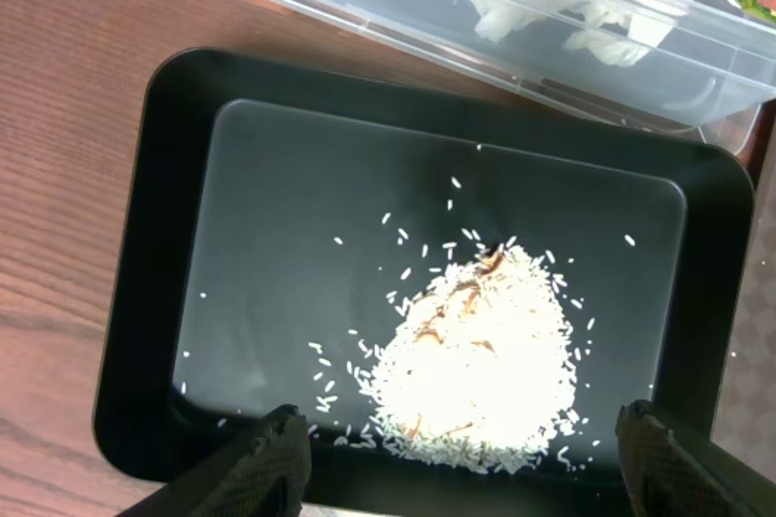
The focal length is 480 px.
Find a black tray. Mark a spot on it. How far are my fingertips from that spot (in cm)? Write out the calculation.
Where the fingertips would meet: pixel (454, 428), depth ≈ 9.5 cm
Black tray: pixel (290, 150), depth ≈ 24.0 cm
Ahead = object depth - fingertip depth = 24.0 - 9.5 = 14.5 cm
Right of the fingertips ≈ -8.4 cm
Down from the fingertips ≈ -8.9 cm
Straight-line distance = sqrt(ahead^2 + right^2 + down^2) = sqrt(14.5^2 + (-8.4)^2 + (-8.9)^2) = 19.0 cm
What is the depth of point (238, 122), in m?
0.238
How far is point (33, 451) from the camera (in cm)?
24.0
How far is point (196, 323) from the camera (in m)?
0.240
